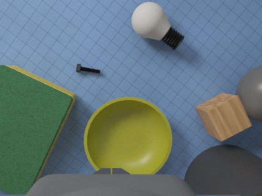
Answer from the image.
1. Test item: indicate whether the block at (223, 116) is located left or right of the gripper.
For the block at (223, 116), it's right.
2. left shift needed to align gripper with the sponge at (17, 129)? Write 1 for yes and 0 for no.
1
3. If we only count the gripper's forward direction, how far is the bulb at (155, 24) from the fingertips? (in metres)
The bulb at (155, 24): 0.075 metres.
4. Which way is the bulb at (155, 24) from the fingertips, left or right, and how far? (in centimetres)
Probably 4.0 centimetres right.
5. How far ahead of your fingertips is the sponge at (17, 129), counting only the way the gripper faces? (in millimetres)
That'd be 65 millimetres.
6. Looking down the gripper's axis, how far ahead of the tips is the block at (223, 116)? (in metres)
0.075 metres ahead.
